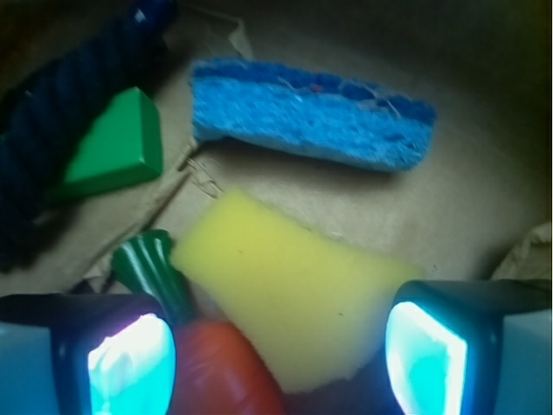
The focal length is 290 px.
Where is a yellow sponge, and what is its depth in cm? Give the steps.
Position in the image: (285, 290)
Opposite edges: (188, 228), (379, 346)
Size in pixels = √((379 − 188)² + (346 − 228)²) = 225 px
Actual size ≈ 5.5 cm
Distance from the camera = focal length × actual size / size in pixels = 290 × 5.5 / 225 = 7.1 cm
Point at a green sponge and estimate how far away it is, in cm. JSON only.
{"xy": [117, 149], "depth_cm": 9.1}
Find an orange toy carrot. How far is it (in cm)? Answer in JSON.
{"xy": [220, 373], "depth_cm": 7.1}
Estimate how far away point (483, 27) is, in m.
0.08
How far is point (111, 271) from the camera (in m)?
0.09
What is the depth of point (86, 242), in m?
0.10
